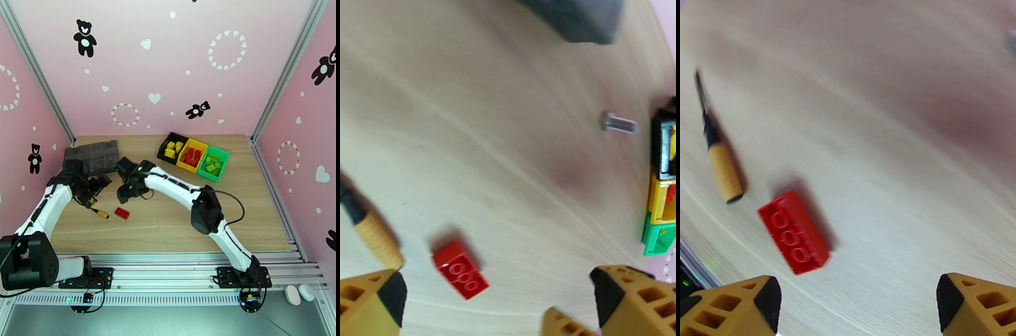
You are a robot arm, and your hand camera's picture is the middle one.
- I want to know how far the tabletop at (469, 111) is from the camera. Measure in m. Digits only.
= 0.183
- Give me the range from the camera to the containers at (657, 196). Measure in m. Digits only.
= 0.388
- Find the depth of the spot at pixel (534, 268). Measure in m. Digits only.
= 0.289
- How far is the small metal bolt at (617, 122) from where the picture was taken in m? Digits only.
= 0.253
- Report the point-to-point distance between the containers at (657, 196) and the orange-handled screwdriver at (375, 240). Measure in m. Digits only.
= 0.467
